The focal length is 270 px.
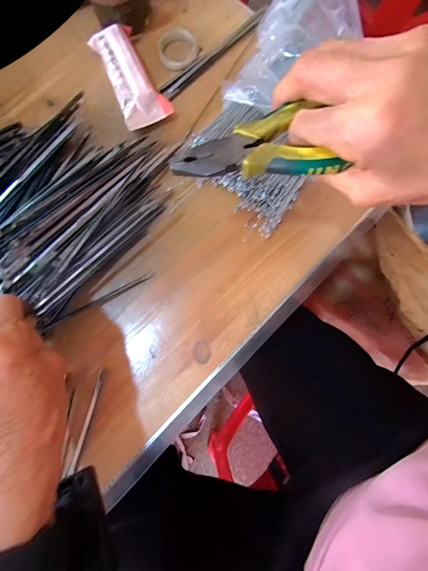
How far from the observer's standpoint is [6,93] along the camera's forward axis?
32.1 centimetres

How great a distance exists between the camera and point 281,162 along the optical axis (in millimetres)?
166

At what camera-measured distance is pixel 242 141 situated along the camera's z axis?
170mm

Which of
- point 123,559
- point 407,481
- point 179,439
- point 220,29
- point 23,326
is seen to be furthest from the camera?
point 179,439

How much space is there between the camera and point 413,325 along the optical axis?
348mm

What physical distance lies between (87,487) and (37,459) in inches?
2.31

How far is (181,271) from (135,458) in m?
0.18

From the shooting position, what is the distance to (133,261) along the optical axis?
0.28m

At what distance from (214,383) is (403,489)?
0.19 meters

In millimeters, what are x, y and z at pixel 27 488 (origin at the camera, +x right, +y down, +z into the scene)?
(-105, 114, 149)

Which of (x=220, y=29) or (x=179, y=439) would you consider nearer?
(x=220, y=29)

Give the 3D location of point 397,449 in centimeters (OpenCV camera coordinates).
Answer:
(24.3, 21.6, 35.0)

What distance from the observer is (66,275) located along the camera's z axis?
0.25 metres

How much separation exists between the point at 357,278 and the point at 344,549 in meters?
0.39

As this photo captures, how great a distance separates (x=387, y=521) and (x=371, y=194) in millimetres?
265

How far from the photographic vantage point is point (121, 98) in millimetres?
295

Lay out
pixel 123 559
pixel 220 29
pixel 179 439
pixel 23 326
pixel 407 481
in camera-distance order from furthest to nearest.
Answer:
pixel 179 439, pixel 220 29, pixel 123 559, pixel 407 481, pixel 23 326

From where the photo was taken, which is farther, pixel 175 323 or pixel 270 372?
pixel 270 372

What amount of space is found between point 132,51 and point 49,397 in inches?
13.80

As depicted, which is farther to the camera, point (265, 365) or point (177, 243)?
point (265, 365)

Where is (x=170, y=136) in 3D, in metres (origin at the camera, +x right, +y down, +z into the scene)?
(-0.050, -0.169, 0.300)

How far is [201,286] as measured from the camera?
274 mm

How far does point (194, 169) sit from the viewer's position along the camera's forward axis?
17.2 centimetres
